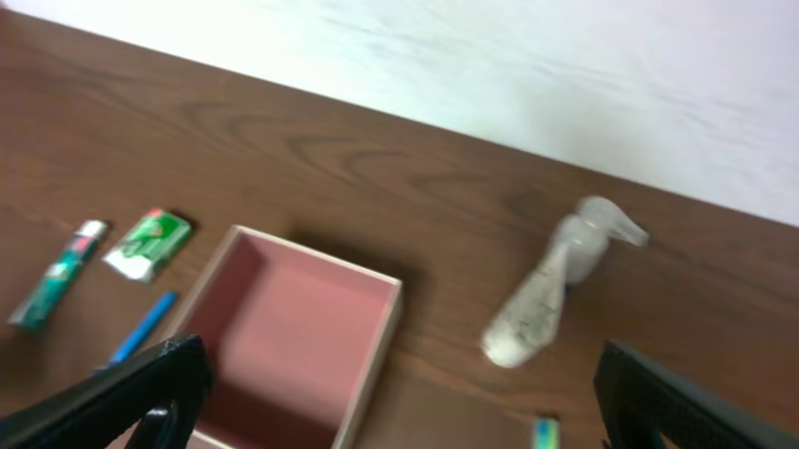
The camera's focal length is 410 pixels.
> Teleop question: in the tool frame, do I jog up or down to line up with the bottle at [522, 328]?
down
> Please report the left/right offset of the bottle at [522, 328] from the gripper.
right by 9.6 cm
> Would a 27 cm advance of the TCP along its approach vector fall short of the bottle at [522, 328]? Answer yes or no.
no
